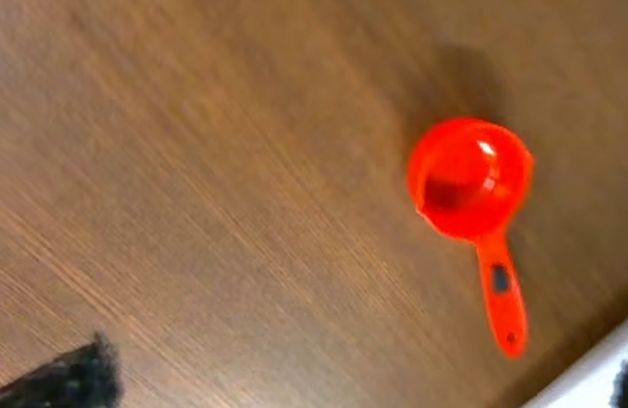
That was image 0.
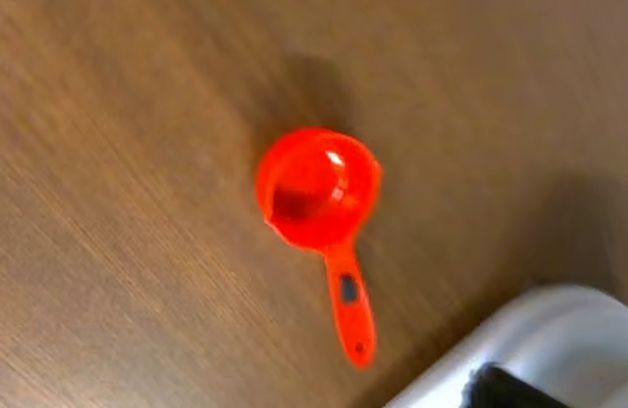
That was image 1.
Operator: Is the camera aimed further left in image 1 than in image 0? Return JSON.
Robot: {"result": "no"}
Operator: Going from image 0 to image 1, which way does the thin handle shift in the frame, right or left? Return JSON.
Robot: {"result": "left"}
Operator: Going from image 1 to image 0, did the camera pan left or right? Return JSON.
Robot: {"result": "left"}
